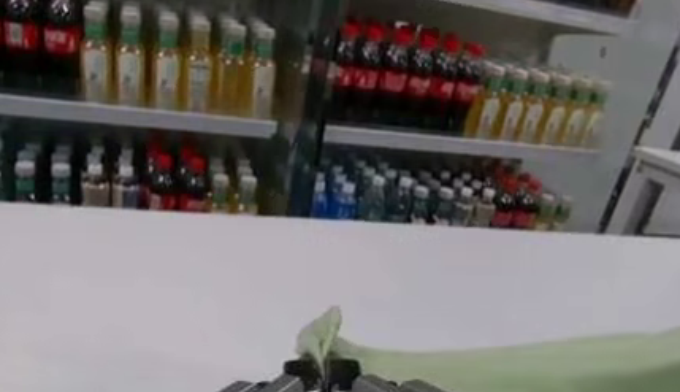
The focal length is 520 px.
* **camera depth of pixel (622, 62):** 1.6 m
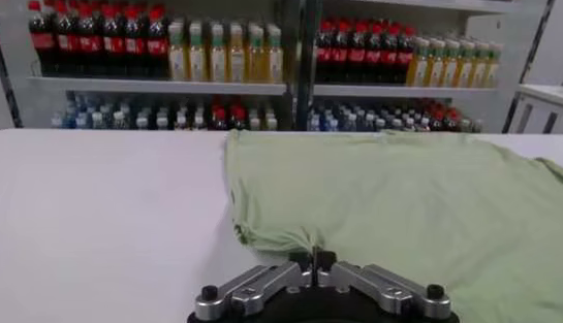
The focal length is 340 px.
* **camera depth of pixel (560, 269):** 0.4 m
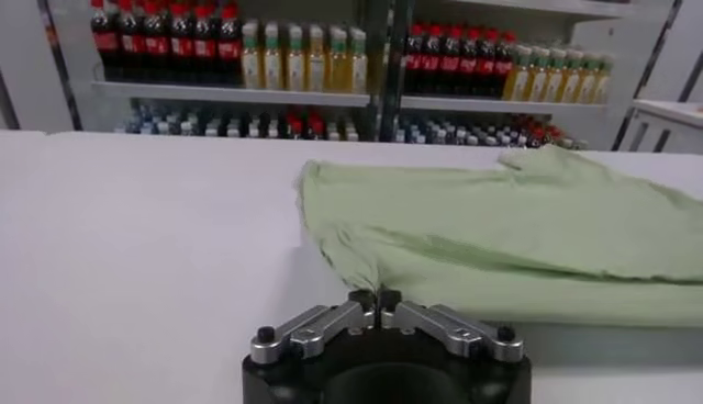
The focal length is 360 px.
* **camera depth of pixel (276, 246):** 0.3 m
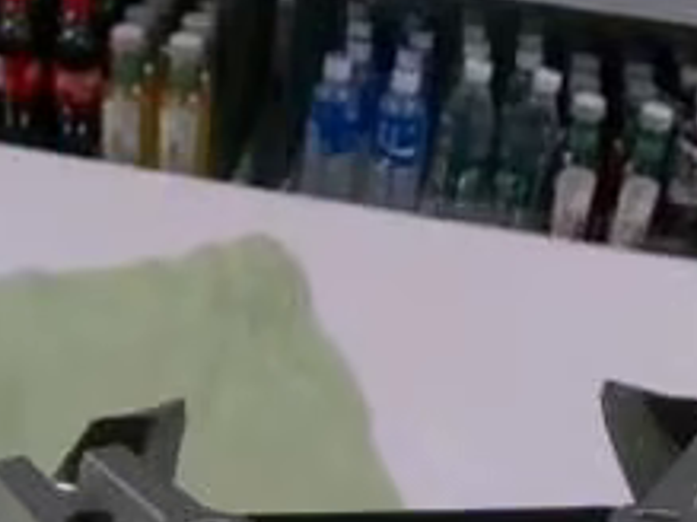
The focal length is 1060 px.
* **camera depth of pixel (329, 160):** 1.3 m
